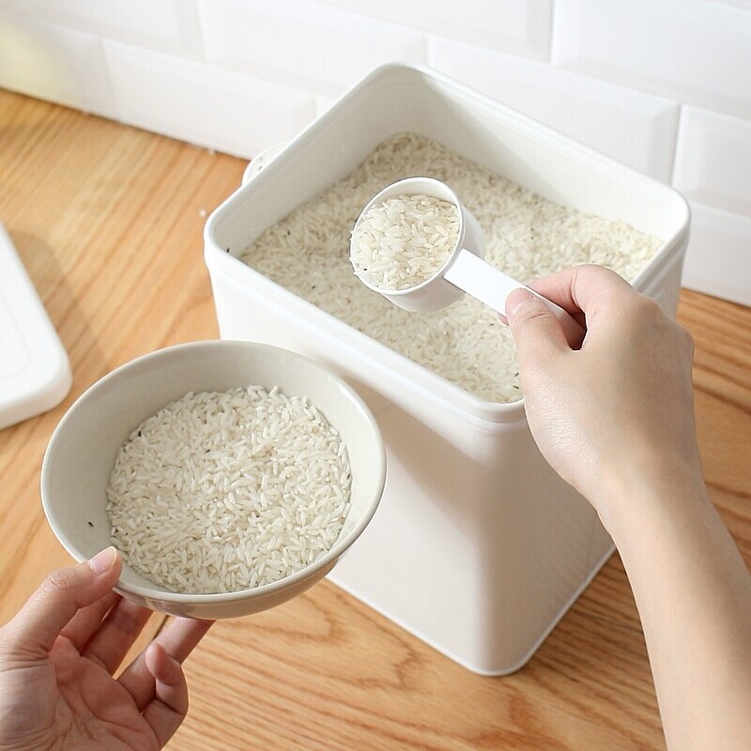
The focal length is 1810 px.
From this vantage point, how far off is the white ceramic bowl? Answer in cm. Leave out the unit. -> 82.7
Can you tell how far the white plastic scoop is from the camera? Answer in cm. Leave out the unit. -> 77.4
Measured from the camera, is the point at (394, 600) farther than the point at (472, 416)? Write 1 for yes and 0 for no. -> 1
